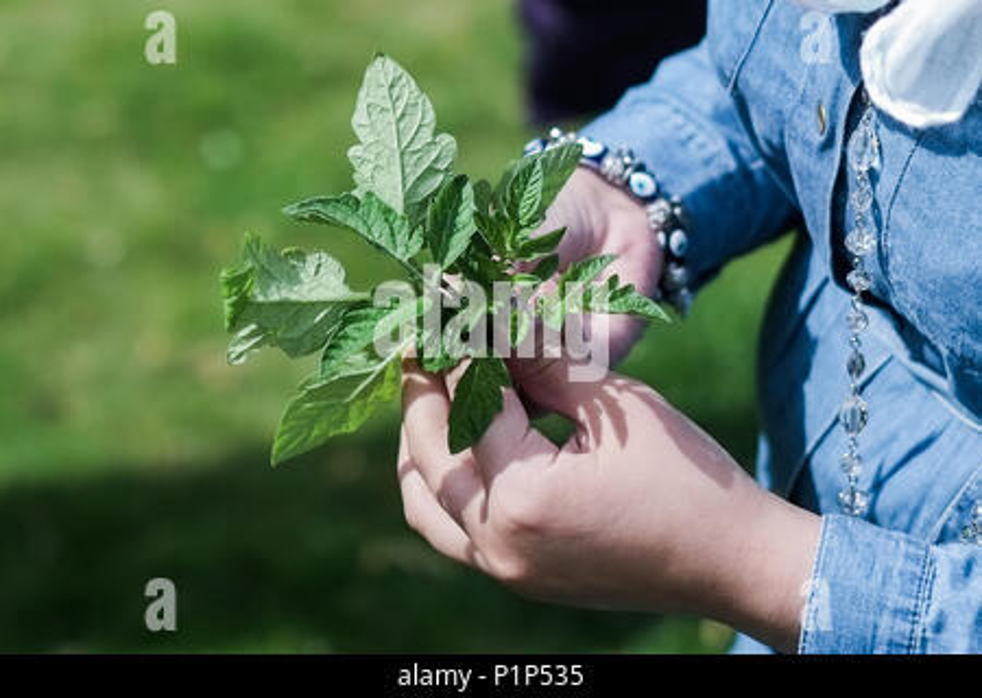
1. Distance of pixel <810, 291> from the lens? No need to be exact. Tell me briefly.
About 68 cm.
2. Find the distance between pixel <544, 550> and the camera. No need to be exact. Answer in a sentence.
Its depth is about 59 cm.
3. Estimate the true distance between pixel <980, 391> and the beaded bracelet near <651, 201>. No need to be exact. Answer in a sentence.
That's roughly 14 cm.
